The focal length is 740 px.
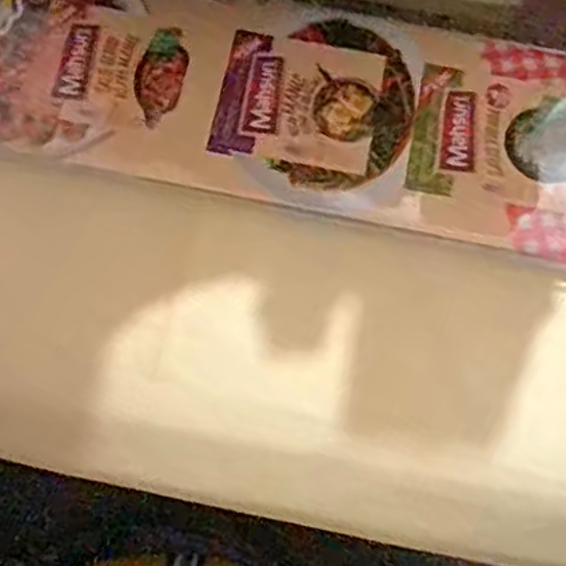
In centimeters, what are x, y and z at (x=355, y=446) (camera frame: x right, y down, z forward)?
(3.8, 8.5, 39.6)

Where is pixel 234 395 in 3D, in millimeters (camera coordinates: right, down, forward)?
(-26, 59, 398)

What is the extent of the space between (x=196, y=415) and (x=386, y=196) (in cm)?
15.5

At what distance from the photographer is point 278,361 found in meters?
0.399

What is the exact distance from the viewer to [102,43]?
16.49 inches

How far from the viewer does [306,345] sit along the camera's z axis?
0.400 metres

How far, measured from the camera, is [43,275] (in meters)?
0.404

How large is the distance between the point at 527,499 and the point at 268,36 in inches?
11.33

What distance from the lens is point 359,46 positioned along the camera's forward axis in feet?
1.367

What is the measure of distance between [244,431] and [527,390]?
0.151m

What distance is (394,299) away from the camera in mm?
400

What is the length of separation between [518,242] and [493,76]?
0.097 m

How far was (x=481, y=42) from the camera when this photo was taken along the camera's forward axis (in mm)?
418

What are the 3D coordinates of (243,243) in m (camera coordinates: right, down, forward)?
(-0.021, -0.022, 0.403)

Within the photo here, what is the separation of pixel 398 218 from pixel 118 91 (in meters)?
0.172

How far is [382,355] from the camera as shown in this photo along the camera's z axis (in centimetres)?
39.9

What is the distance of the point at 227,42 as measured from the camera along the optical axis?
0.419 m

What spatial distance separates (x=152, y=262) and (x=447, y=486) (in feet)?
0.641
